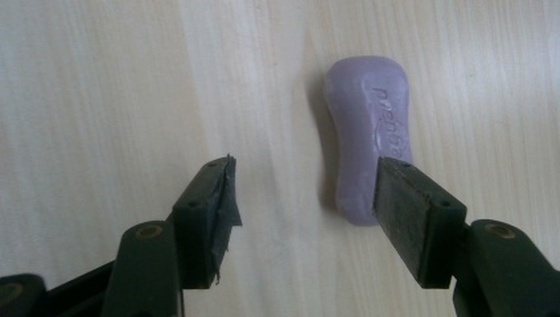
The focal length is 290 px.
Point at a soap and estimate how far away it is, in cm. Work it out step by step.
Position in the image: (369, 135)
Opposite edges: (339, 143), (408, 136)
Apparent size = √((408 − 339)² + (143 − 136)²) = 69 px
Actual size ≈ 3.6 cm
Distance = focal length × actual size ÷ apparent size = 290 × 3.6 ÷ 69 = 15.1 cm
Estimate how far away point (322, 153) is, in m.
0.170
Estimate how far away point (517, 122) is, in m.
0.231
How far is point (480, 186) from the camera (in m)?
0.219
